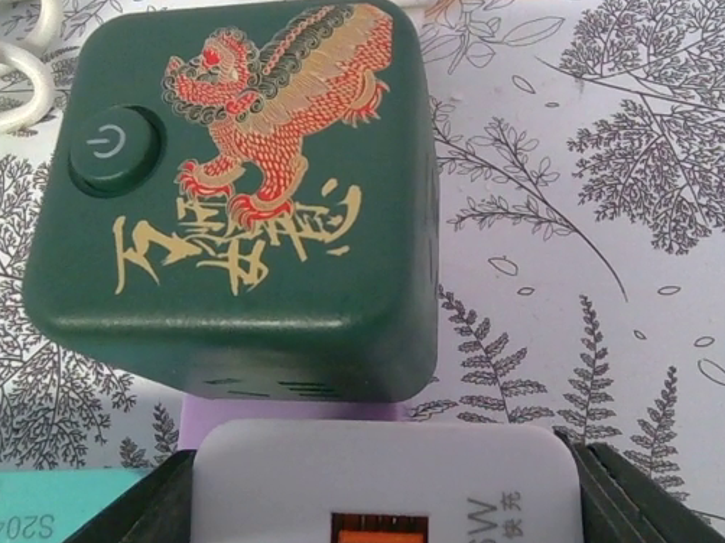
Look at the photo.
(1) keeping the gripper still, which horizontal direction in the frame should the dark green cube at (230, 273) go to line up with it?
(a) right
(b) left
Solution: (a) right
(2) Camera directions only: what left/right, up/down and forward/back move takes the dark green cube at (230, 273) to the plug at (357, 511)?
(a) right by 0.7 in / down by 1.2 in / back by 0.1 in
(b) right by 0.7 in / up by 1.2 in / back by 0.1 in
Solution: (a) right by 0.7 in / down by 1.2 in / back by 0.1 in
